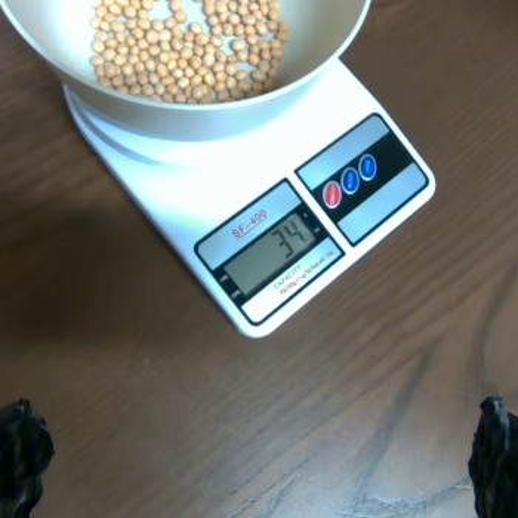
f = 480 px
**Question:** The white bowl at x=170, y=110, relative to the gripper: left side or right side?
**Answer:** left

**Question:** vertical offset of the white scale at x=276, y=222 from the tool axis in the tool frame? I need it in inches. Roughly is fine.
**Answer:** 1 inch down

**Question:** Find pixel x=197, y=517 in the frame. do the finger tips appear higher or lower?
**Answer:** higher

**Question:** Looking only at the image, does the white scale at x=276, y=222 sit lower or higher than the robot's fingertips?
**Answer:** higher

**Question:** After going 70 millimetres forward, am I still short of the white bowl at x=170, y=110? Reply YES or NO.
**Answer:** YES

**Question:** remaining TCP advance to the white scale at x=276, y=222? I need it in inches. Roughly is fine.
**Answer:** 7 inches

